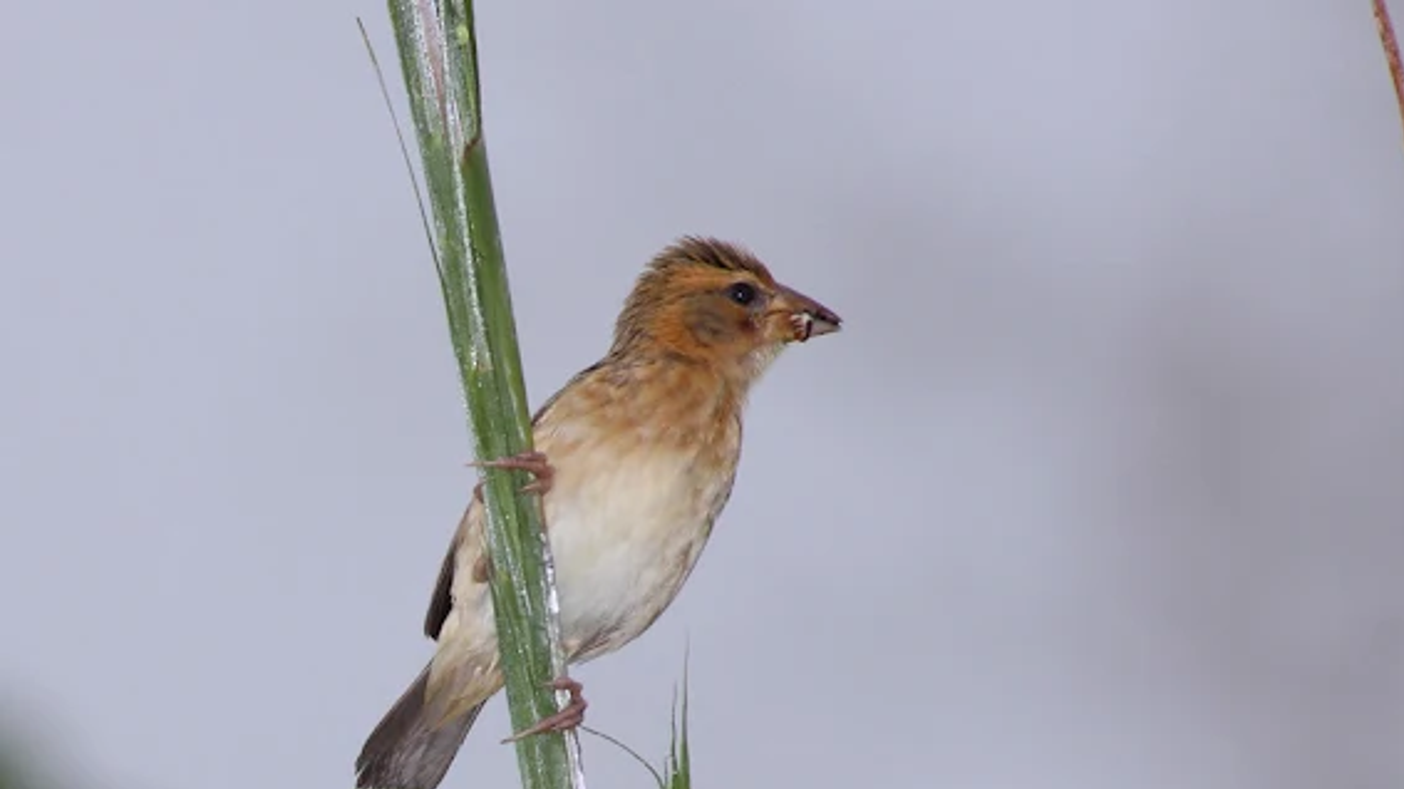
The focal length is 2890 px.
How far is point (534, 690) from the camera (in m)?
0.350
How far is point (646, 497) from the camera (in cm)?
55.7
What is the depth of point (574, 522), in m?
0.552
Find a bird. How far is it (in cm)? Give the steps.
Position in the image: (608, 490)
Edge pixels: (395, 787), (762, 266)
Size in the image = sqrt((762 - 395)^2 + (787 - 266)^2) = 637 px
Physical size: about 12.5 cm
Distance from the camera = focal length * physical size / size in the image = 2890 * 12.5 / 637 = 56.7 cm
